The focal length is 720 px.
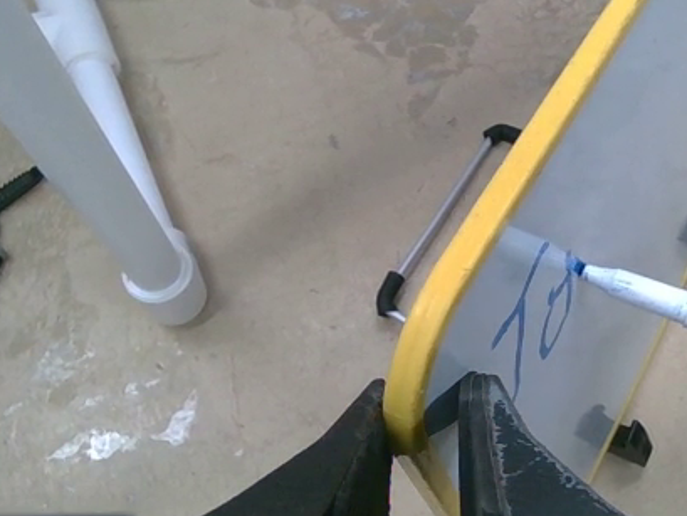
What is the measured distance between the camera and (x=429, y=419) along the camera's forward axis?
5.18 inches

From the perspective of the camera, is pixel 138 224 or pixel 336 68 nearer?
pixel 138 224

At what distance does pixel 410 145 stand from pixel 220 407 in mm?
197

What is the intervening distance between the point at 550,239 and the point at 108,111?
34.4 cm

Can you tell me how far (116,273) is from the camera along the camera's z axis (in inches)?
16.99

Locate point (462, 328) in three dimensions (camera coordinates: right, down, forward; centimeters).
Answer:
(2.2, 1.3, 13.1)

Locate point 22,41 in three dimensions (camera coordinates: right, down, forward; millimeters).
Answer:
(-90, -62, 225)

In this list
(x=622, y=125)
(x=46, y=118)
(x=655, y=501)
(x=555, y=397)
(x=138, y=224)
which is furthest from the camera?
(x=655, y=501)

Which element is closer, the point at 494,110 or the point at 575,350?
the point at 575,350

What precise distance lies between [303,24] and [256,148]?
0.343ft

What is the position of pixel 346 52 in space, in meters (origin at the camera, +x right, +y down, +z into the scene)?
(0.004, -0.138, 0.497)

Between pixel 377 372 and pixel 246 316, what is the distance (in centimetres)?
7.9

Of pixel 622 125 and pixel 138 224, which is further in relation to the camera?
pixel 138 224

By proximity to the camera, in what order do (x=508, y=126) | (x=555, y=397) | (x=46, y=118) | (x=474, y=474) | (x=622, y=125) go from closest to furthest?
1. (x=474, y=474)
2. (x=622, y=125)
3. (x=555, y=397)
4. (x=46, y=118)
5. (x=508, y=126)

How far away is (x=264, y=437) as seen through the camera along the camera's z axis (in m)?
0.39

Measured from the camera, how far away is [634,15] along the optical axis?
0.15m

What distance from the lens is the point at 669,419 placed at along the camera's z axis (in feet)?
1.26

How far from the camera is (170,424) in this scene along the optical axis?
394 millimetres

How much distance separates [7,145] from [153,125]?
82mm

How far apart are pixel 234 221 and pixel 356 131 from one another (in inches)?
3.80

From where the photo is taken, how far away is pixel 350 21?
1.667 feet

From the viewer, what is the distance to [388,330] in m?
0.41

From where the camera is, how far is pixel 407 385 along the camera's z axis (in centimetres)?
12.5
